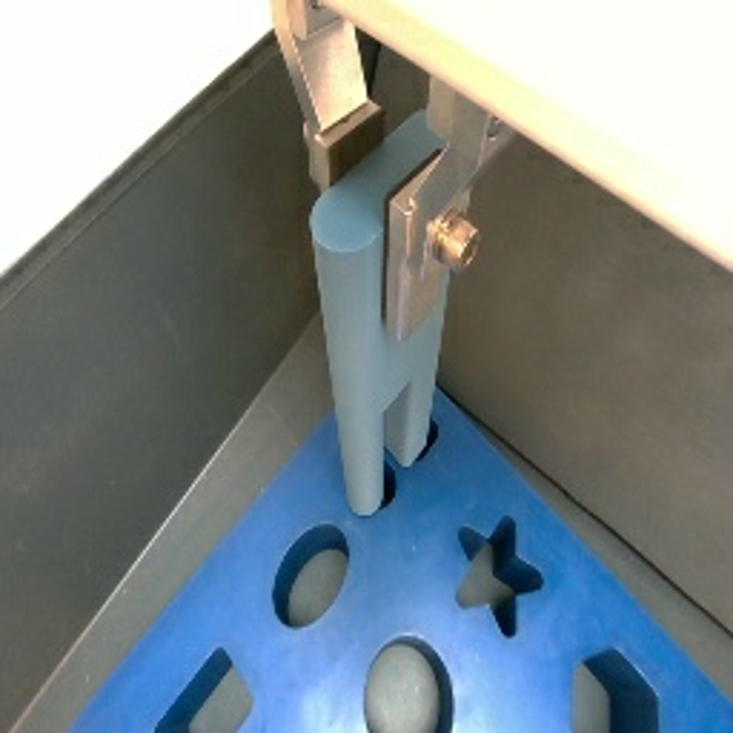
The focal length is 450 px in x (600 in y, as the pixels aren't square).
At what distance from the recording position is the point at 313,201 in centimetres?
31.1

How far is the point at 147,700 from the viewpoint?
0.705 ft

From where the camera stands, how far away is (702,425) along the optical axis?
9.74 inches

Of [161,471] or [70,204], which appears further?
[161,471]

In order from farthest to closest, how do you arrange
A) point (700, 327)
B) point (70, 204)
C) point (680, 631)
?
point (680, 631)
point (700, 327)
point (70, 204)

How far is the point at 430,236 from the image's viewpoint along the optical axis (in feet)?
0.38

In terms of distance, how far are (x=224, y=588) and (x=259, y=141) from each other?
18.9cm

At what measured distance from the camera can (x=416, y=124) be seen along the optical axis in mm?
133

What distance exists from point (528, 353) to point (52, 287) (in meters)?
0.27

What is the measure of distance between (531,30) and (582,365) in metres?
0.24

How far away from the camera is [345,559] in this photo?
0.28 m

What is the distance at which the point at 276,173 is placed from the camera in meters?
0.28

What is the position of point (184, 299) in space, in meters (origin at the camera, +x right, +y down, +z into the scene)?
(-0.101, -0.029, 0.259)

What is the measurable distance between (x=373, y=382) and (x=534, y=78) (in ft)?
0.33

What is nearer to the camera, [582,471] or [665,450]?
[665,450]

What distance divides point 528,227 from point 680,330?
3.67 inches

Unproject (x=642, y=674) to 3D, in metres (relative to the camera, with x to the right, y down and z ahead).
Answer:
(0.138, 0.112, 0.214)

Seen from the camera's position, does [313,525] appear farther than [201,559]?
No

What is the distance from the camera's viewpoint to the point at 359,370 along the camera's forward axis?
148 mm

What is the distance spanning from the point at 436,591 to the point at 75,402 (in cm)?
20.0

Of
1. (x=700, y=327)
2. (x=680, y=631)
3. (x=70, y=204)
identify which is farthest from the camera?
(x=680, y=631)

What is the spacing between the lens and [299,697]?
214 mm

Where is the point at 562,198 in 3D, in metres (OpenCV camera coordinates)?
(0.120, -0.074, 0.262)
